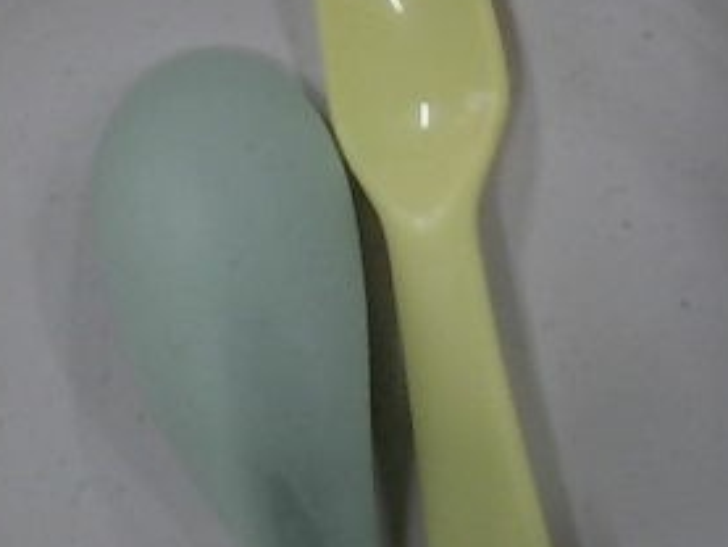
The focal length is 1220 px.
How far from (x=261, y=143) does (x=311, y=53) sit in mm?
17

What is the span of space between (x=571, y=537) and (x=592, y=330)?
30 mm

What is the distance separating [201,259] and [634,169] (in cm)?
6.4

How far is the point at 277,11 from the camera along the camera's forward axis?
18.2cm

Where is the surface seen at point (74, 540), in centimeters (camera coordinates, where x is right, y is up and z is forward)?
(-4.2, -3.9, 18.4)

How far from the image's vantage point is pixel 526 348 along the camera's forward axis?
17.8cm

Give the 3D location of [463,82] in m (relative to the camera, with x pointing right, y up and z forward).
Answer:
(0.014, 0.027, 0.174)

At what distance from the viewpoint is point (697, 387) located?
0.175 m

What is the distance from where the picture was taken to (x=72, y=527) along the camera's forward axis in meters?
0.184

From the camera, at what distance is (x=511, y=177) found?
0.178 meters

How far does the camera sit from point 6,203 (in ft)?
0.607

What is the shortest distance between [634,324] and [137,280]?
71mm

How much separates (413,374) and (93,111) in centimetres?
6.2

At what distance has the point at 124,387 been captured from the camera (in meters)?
0.184

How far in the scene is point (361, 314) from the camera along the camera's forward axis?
0.560ft

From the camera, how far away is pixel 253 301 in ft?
0.558

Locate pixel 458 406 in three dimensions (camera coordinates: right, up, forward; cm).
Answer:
(1.3, -1.8, 17.0)

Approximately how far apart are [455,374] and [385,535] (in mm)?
26
